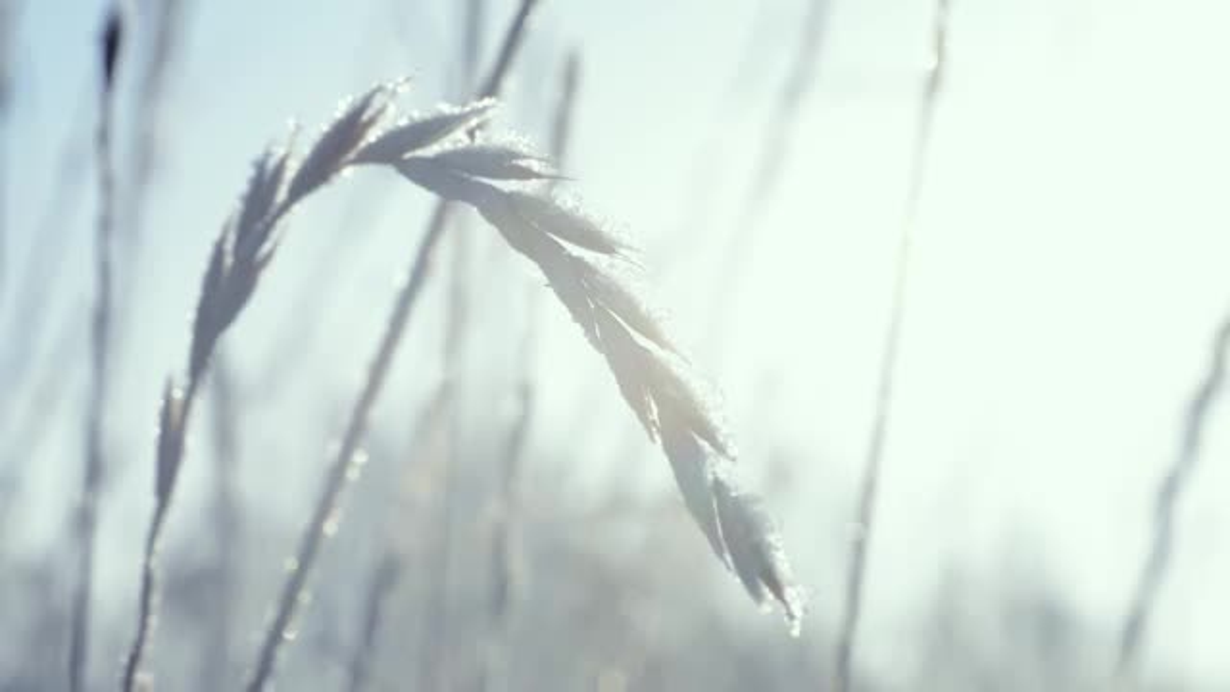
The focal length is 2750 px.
The maximum extent of the grass spikelet at pixel (425, 131) is roughly 0.6 in.
